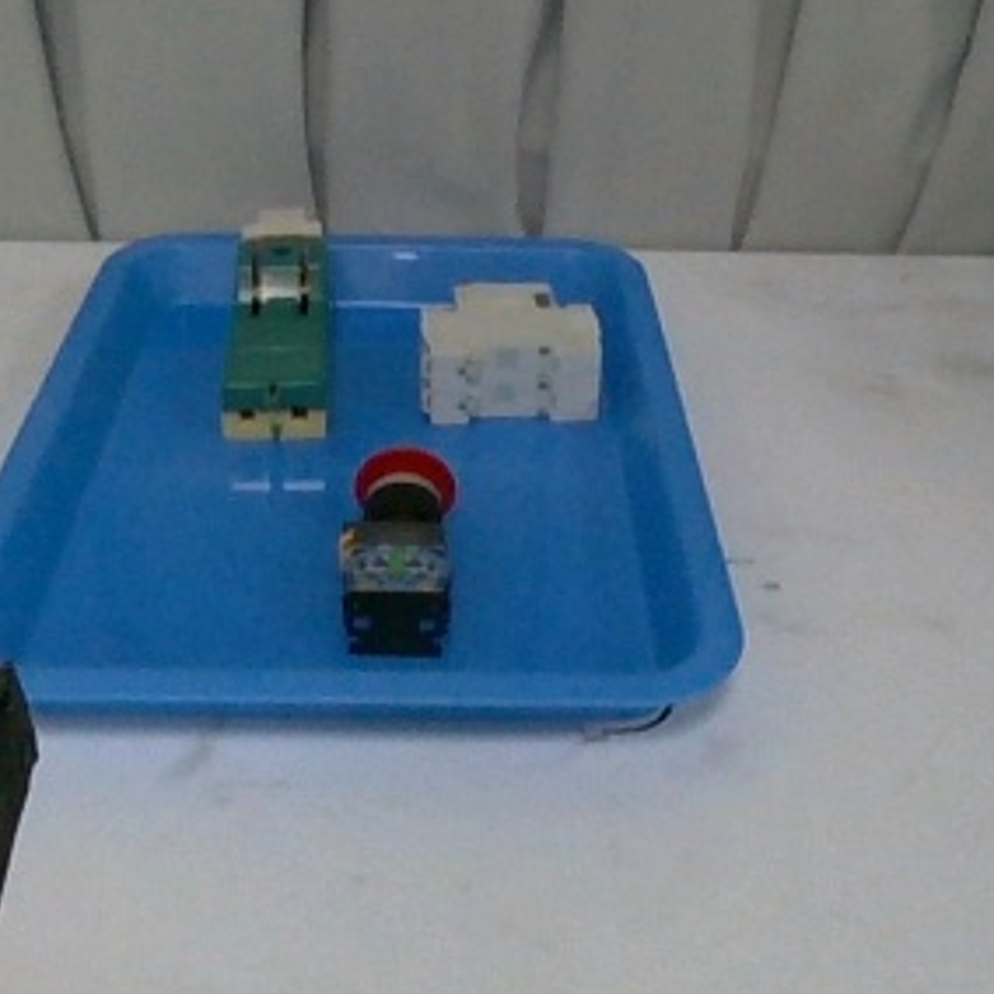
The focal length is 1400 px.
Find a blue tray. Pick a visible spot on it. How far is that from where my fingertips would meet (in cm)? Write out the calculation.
Where the fingertips would meet: at (569, 685), depth ≈ 10.2 cm
Blue tray: at (148, 565), depth ≈ 53.0 cm
Forward = object depth − fingertip depth = 53.0 − 10.2 = 42.8 cm
Right of the fingertips ≈ -12.2 cm
Down from the fingertips ≈ 4.5 cm
Total distance = √(forward² + right² + down²) = √(42.8² + (-12.2)² + 4.5²) = 44.7 cm
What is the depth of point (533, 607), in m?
0.514
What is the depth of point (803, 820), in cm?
43.2
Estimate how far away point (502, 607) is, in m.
0.514
